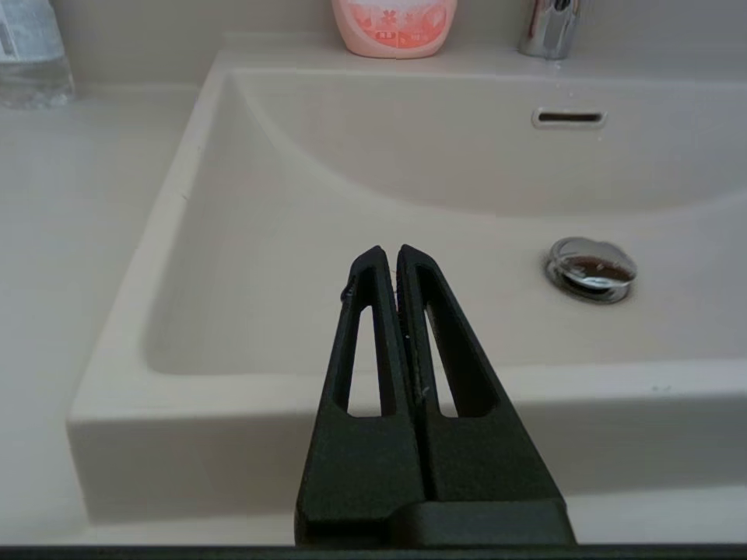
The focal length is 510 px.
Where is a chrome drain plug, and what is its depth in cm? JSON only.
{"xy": [590, 269], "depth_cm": 39.0}
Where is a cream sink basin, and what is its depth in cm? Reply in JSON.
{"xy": [315, 233], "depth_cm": 37.9}
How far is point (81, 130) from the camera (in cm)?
41.6
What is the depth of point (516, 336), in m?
0.346
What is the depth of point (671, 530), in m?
0.166
